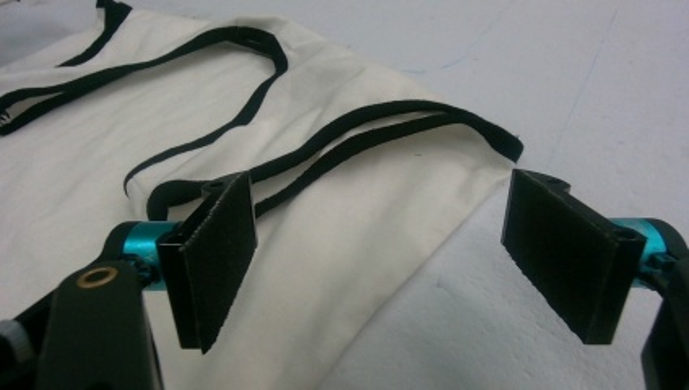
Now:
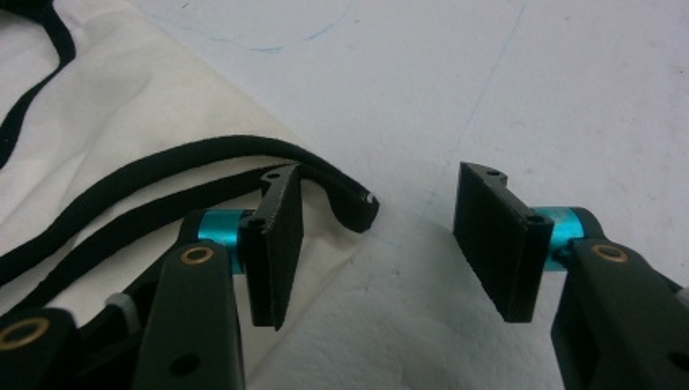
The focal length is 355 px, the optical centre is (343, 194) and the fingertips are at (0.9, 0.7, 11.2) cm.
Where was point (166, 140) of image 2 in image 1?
[380, 98]
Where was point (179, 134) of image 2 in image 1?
[388, 95]
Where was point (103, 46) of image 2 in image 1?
[320, 55]
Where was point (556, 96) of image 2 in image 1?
[632, 103]
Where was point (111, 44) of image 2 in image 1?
[325, 55]
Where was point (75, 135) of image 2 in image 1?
[298, 107]
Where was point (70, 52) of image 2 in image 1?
[285, 65]
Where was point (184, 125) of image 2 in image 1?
[391, 91]
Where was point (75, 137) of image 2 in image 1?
[298, 108]
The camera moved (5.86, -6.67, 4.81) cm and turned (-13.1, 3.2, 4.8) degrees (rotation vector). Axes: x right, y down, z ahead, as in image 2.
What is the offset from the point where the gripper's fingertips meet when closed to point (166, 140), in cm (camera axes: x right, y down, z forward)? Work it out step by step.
Match in image 1: (380, 98)
Lens distortion: small
Without the rotation = (380, 98) rotated by (13.1, -3.2, -4.8) degrees = (350, 2)
Disparity in x = 350 - 166 = 184 px
Pixels from centre = 350 - 343 = 7 px
Depth = (focal length * move right - pixels from centre * move ahead) / disparity = (355 * 5.86 - 7 * 4.81) / 184 = (2080.3 - 33.67) / 184 = 2046.63 / 184 = 11.1 cm
Right of the camera = (x - centre x) * depth / focal length = (166 - 343) * 11.1 / 355 = -5.5 cm
Down from the camera = (y - centre y) * depth / focal length = (140 - 194) * 11.1 / 355 = -1.7 cm
Offset = (right, down, depth) - fingertips = (-5.5, -1.7, 11.1) - (0.9, 0.7, 11.2) = (-6.4, -2.4, -0.1) cm
Would the fingertips close on that exact spot? no
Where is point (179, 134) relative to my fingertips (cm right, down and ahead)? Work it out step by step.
Match in image 1: (388, 95)
Lens distortion: small
Without the rotation = (388, 95) rotated by (13.1, -3.2, -4.8) degrees = (359, -2)
Disparity in x = 359 - 179 = 180 px
Pixels from centre = 359 - 343 = 16 px
Depth = (focal length * move right - pixels from centre * move ahead) / disparity = (355 * 5.86 - 16 * 4.81) / 180 = (2080.3 - 76.96) / 180 = 2003.34 / 180 = 11.1 cm
Right of the camera = (x - centre x) * depth / focal length = (179 - 343) * 11.1 / 355 = -5.1 cm
Down from the camera = (y - centre y) * depth / focal length = (134 - 194) * 11.1 / 355 = -1.9 cm
Offset = (right, down, depth) - fingertips = (-5.1, -1.9, 11.1) - (0.9, 0.7, 11.2) = (-6.0, -2.6, -0.1) cm
Would the fingertips close on that exact spot? no
